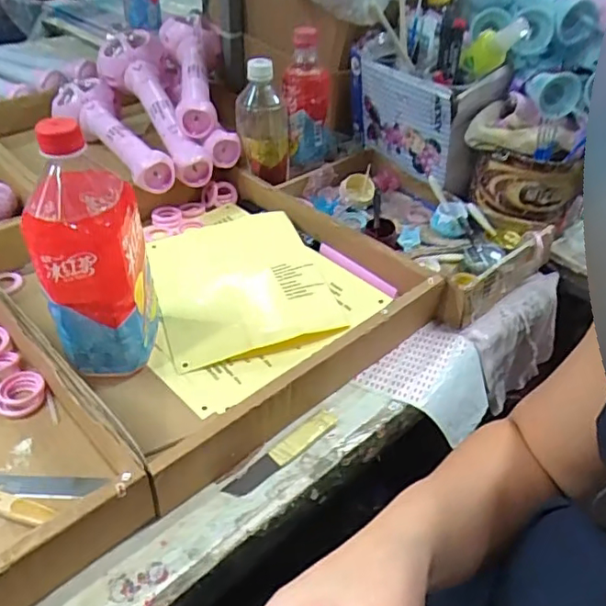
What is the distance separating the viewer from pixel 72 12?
124.9 cm

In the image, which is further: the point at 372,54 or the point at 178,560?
the point at 372,54

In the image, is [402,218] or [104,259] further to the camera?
[402,218]

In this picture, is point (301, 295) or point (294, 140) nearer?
point (301, 295)

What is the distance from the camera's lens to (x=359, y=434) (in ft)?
1.566

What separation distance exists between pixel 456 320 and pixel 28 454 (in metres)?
0.421

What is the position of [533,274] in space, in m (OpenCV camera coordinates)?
(0.275, -0.034, 0.663)

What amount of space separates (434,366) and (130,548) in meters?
0.312

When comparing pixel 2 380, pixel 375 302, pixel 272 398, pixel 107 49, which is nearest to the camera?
pixel 272 398

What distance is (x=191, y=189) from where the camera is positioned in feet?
2.343

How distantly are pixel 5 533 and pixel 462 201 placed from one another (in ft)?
2.013

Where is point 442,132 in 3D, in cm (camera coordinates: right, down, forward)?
(17.8, -21.7, 70.7)

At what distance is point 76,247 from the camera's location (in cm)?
41.2

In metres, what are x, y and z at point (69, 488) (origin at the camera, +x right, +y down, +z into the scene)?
(-0.173, 0.137, 0.411)

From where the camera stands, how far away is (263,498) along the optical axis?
427 mm

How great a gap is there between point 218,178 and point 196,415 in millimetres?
379

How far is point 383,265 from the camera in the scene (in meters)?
0.605

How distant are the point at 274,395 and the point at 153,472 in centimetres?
10.7

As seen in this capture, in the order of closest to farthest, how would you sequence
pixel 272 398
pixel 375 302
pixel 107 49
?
pixel 272 398 → pixel 375 302 → pixel 107 49

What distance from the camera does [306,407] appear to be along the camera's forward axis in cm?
48.2

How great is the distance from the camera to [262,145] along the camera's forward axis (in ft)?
2.331

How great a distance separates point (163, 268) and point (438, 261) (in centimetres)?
32.3

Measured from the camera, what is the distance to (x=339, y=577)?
24.6cm
